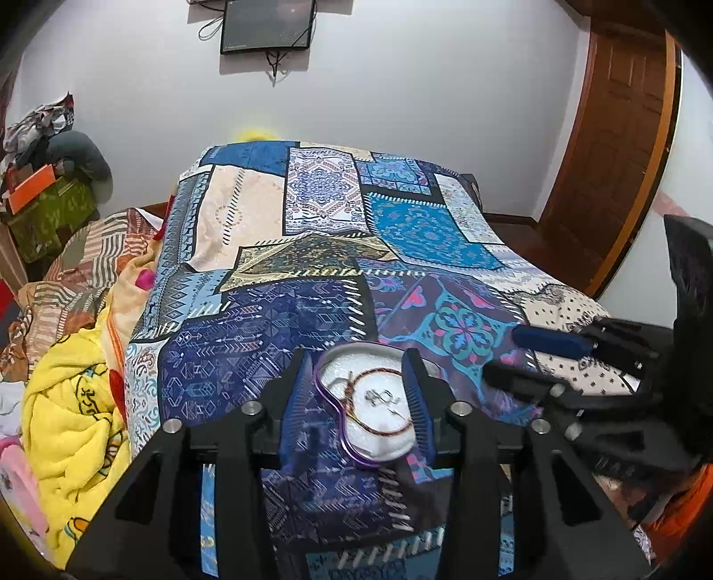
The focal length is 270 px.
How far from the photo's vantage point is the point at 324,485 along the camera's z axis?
0.158 m

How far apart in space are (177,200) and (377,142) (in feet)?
3.787

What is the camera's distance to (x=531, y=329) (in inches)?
6.10

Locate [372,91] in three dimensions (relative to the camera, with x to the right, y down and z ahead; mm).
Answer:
(74, -969, 1102)

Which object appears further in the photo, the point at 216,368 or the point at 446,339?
the point at 446,339

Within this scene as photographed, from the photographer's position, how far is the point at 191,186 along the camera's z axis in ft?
1.489

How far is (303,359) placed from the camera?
10.9cm

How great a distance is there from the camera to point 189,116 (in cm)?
93.5

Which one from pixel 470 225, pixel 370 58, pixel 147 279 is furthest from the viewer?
pixel 370 58

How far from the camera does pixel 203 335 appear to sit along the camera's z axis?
0.733ft

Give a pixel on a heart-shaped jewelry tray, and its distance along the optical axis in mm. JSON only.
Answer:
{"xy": [356, 451], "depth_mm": 158}

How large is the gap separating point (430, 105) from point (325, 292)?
141.9 centimetres

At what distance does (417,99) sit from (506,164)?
0.824 metres

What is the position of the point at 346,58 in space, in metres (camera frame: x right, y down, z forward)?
(-0.051, -1.076, 0.953)

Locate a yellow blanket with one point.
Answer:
(67, 401)

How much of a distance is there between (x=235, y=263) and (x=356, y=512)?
363 millimetres

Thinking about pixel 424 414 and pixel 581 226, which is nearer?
pixel 424 414

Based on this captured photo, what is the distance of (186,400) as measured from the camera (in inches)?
7.21

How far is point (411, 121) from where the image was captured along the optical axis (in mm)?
1255
